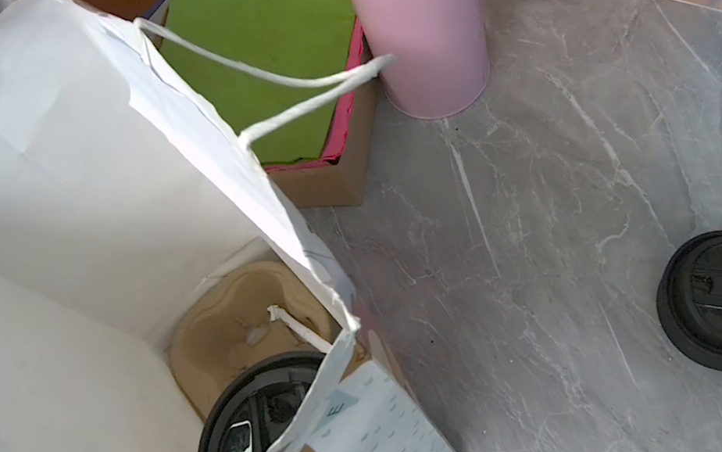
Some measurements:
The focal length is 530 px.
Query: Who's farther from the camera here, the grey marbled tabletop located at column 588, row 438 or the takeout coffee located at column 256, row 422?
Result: The grey marbled tabletop
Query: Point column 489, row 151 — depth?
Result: 465 mm
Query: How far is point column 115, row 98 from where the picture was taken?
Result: 284 mm
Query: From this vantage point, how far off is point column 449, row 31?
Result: 418 mm
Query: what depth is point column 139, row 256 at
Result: 366 mm
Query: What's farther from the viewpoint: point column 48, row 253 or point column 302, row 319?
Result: Point column 302, row 319
